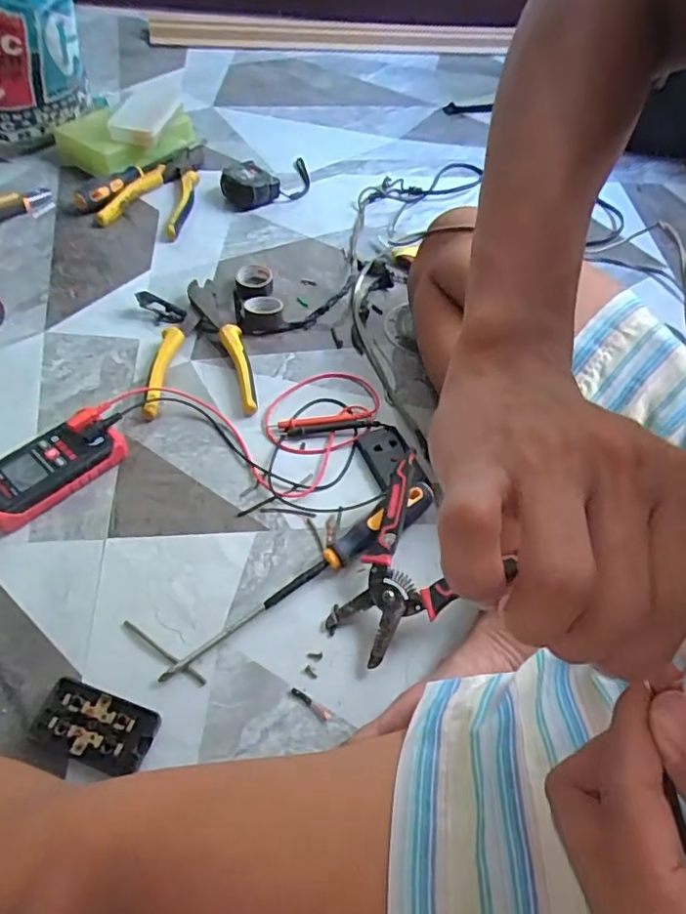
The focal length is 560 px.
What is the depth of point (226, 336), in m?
0.58
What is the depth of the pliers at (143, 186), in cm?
74.6
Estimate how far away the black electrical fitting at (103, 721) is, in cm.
37.8
